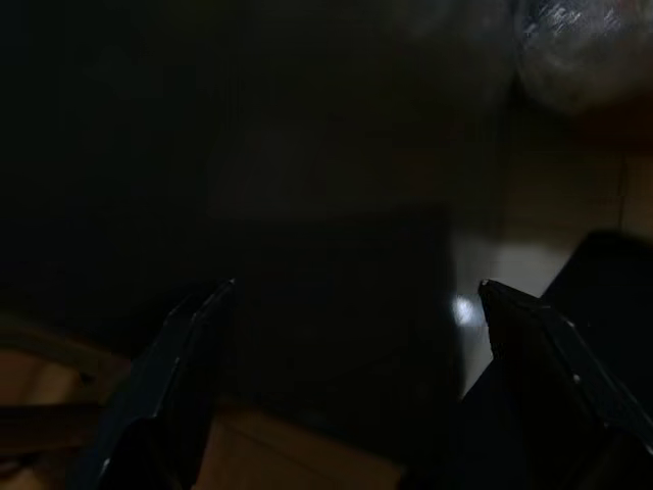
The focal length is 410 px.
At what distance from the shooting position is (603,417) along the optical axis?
6.4cm

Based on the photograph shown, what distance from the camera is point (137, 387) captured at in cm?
6.8

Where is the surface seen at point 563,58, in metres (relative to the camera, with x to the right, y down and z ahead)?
(0.306, -0.242, 0.512)

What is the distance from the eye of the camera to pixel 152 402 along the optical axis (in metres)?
0.065

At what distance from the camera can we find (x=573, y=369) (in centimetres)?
7.2

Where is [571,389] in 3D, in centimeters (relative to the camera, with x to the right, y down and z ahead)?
(4.4, 2.5, 7.1)

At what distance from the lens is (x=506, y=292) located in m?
0.100

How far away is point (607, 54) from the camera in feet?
1.593

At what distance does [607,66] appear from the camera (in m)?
0.494

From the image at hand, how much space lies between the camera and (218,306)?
0.307 feet

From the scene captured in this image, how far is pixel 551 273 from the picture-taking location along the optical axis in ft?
2.302
